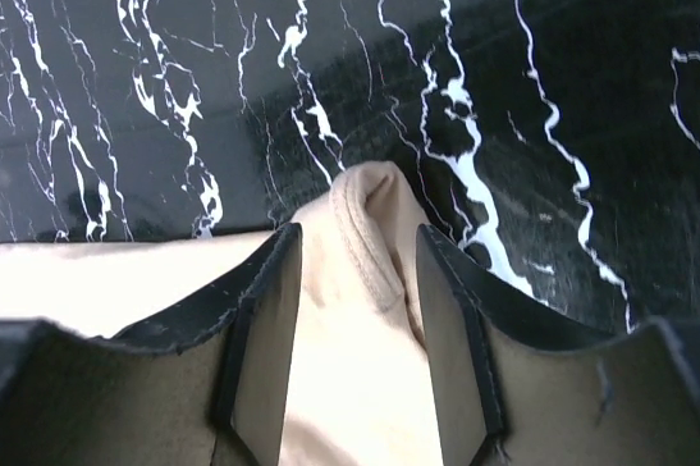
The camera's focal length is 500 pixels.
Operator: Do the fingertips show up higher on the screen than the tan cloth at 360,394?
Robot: Yes.
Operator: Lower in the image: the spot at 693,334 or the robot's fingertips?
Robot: In the image, the spot at 693,334 appears lower than the robot's fingertips.
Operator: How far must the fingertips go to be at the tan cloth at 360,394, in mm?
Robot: Looks like 119 millimeters.
